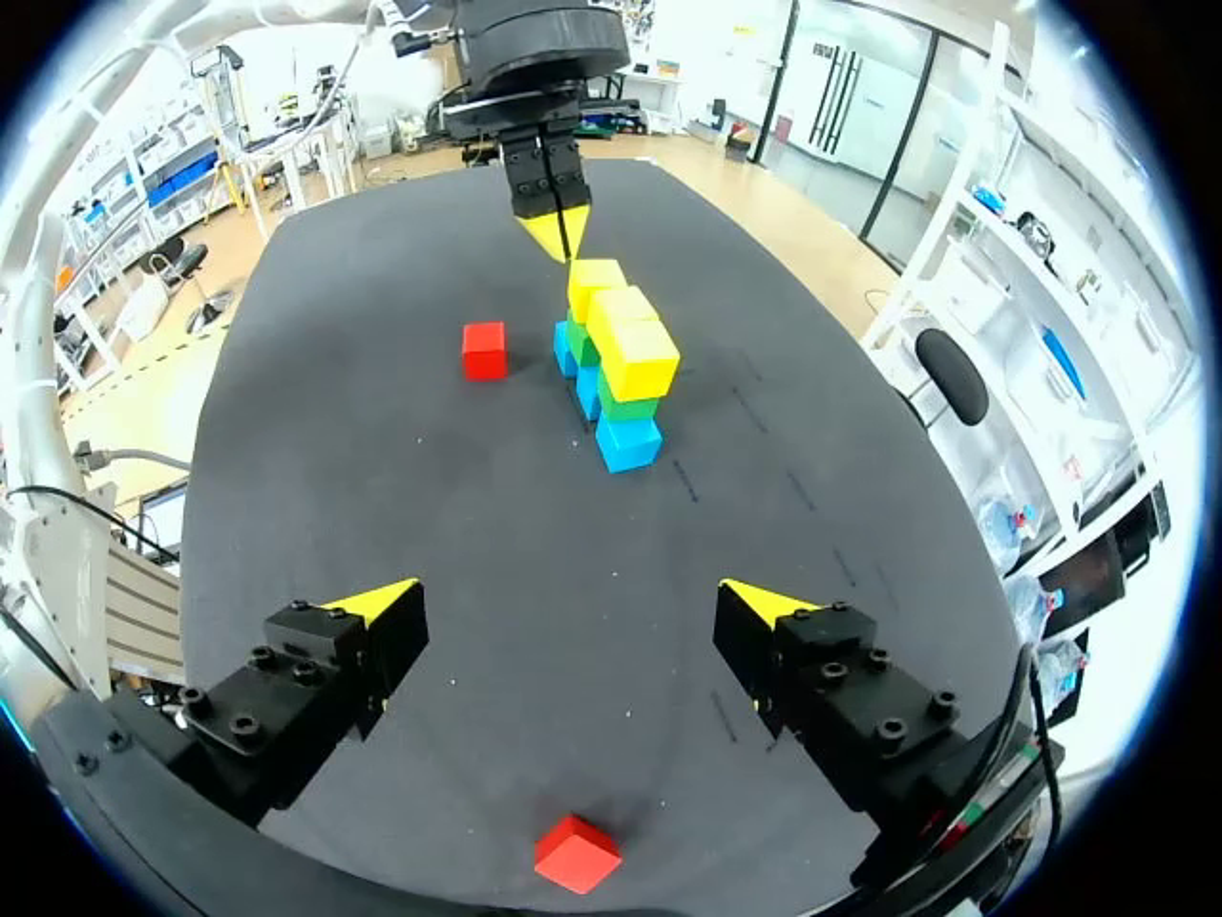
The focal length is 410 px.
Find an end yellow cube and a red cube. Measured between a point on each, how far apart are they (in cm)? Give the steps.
End yellow cube: at (613, 306), depth ≈ 21.2 cm
Red cube: at (485, 358), depth ≈ 27.4 cm
Difference across the image ≈ 8.7 cm
Depth difference = 27.4 − 21.2 = 6.2 cm
Distance = √(difference across the image² + depth difference²) = √(8.7² + 6.2²) = 10.7 cm
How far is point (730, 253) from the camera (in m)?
0.437
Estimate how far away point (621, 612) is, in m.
0.209
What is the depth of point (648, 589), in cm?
21.7
